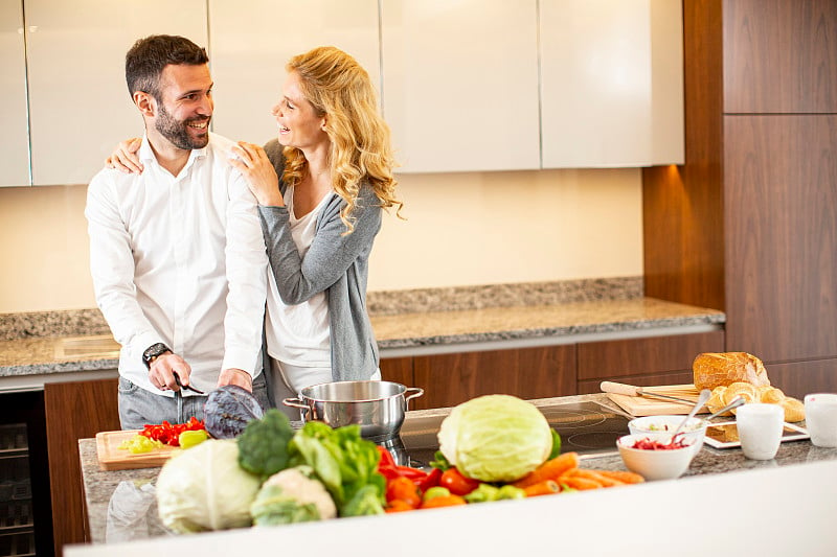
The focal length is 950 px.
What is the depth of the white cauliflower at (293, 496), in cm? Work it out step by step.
Endpoints: (249, 511), (334, 501)
True size ≈ 11.0 cm
Apparent size = √((334 − 249)² + (511 − 501)²) = 86 px
Distance from the camera = focal length × true size / apparent size = 950 × 11.0 / 86 = 121.5 cm
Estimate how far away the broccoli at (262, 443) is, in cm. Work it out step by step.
Endpoints: (269, 411), (269, 476)
True size ≈ 8.9 cm
Apparent size = 476 − 411 = 65 px
Distance from the camera = focal length × true size / apparent size = 950 × 8.9 / 65 = 130.1 cm
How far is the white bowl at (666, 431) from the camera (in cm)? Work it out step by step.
Endpoints: (629, 421), (702, 445)
True size ≈ 14.4 cm
Apparent size = √((702 − 629)² + (445 − 421)²) = 77 px
Distance from the camera = focal length × true size / apparent size = 950 × 14.4 / 77 = 177.7 cm
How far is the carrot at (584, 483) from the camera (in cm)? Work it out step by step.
Endpoints: (559, 481), (603, 486)
True size ≈ 6.5 cm
Apparent size = √((603 − 559)² + (486 − 481)²) = 44 px
Distance from the camera = focal length × true size / apparent size = 950 × 6.5 / 44 = 140.3 cm
